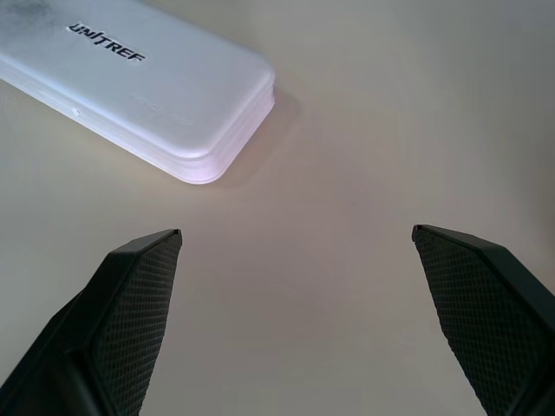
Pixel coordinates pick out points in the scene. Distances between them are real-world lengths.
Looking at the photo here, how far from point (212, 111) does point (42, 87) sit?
93mm

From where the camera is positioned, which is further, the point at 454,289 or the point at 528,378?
the point at 454,289

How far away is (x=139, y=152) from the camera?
0.180 metres

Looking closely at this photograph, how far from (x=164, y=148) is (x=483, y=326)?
142mm

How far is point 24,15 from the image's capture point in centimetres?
18.9

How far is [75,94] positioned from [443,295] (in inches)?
7.13

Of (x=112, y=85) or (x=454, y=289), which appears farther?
(x=112, y=85)

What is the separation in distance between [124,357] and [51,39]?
191 millimetres

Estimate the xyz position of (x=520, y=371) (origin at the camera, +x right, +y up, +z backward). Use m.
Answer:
(0.044, -0.029, -0.060)

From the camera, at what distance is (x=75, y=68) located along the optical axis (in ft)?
0.573

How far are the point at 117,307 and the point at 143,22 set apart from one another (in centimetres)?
18.5

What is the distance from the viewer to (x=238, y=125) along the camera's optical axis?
0.175m

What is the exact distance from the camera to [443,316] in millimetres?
86

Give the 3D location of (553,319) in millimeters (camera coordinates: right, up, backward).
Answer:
(48, -19, -57)

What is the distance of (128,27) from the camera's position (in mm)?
190

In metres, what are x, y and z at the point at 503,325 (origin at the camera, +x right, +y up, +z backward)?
(0.044, -0.022, -0.064)

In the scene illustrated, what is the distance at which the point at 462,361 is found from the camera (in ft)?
0.251

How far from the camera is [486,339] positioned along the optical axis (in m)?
0.069

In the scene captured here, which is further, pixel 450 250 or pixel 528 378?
pixel 450 250

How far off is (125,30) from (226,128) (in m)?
0.087

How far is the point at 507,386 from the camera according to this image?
63 mm

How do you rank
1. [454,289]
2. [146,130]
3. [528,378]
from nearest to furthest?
1. [528,378]
2. [454,289]
3. [146,130]

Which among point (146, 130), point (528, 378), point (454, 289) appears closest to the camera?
point (528, 378)
